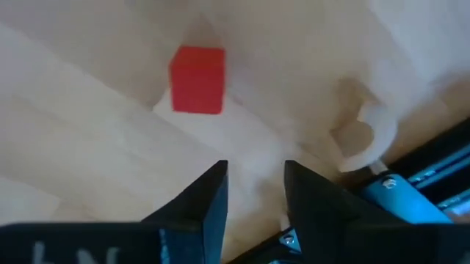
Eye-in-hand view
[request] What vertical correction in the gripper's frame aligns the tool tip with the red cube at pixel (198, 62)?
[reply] up by 4.6 centimetres
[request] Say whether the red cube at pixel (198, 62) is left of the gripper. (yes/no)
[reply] yes
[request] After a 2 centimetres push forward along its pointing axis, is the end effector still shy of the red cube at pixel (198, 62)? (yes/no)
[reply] yes
